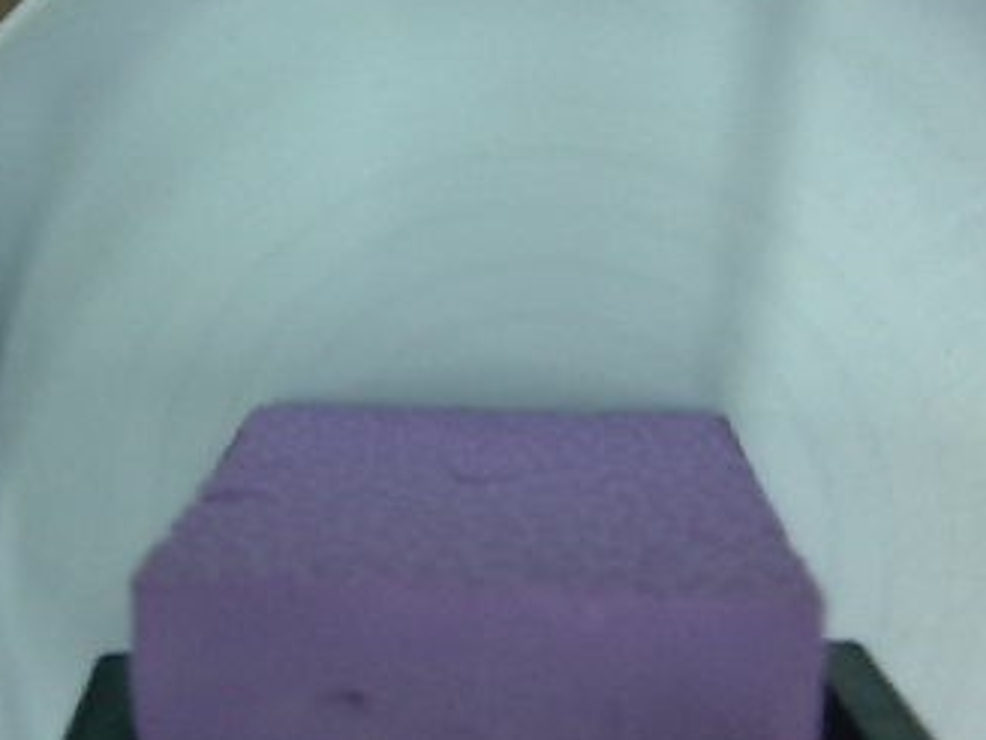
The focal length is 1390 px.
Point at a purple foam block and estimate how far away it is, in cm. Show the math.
Location: (467, 657)
Opposite edges: (130, 666), (822, 666)
Apparent span = 822 - 130 = 692 px
Real span ~ 6.3 cm
Depth = focal length * real span / apparent span = 1390 * 6.3 / 692 = 12.7 cm
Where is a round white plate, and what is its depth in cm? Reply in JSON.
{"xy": [545, 88], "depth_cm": 18.0}
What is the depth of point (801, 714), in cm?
12.5
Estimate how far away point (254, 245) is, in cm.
18.7
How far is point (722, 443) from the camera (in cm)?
17.3
